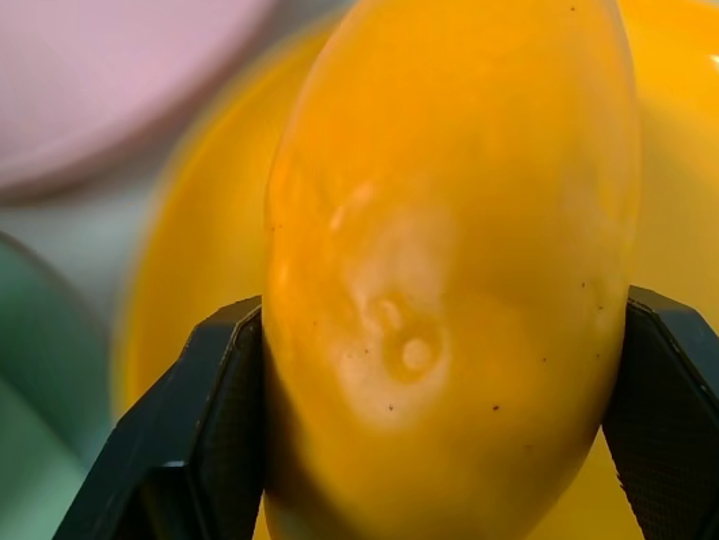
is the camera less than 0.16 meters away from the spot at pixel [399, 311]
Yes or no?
yes
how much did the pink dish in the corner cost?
i can't tell its price from a photo.
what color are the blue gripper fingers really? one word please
black
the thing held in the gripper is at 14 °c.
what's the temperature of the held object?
14 °c
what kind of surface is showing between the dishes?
it's a plain, pale grayish surface, though it's blurry.
